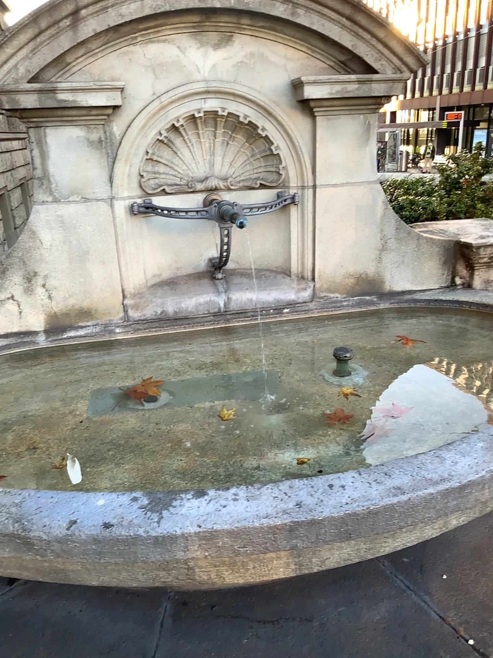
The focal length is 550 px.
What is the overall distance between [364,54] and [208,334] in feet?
4.63

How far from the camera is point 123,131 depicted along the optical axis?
2.28 m

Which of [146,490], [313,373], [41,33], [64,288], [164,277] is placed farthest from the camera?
[313,373]

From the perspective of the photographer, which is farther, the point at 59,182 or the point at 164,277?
the point at 164,277

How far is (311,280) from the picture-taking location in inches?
105

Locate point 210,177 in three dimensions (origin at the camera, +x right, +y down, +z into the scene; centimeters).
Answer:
(-16, -67, 252)

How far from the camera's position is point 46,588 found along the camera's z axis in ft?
6.69

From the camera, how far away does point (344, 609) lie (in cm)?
191

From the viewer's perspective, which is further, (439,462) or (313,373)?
(313,373)

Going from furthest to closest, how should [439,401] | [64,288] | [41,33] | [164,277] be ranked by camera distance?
[164,277]
[64,288]
[41,33]
[439,401]

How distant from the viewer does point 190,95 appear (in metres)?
2.29

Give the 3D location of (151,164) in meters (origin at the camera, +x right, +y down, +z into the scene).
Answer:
(-0.41, -0.69, 2.41)

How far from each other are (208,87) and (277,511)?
178cm

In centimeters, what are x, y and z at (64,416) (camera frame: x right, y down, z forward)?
(-83, 43, 251)

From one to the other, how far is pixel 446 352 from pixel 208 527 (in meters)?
2.04

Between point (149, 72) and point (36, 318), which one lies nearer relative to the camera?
point (149, 72)

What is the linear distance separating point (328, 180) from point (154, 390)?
1.28m

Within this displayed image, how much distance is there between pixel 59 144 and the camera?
2203 millimetres

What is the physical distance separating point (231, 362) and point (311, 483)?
1.36 metres

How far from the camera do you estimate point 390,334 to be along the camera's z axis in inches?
112

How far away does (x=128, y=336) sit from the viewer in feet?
8.34

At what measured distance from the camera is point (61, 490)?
1.35m

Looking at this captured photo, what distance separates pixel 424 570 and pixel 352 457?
89 centimetres
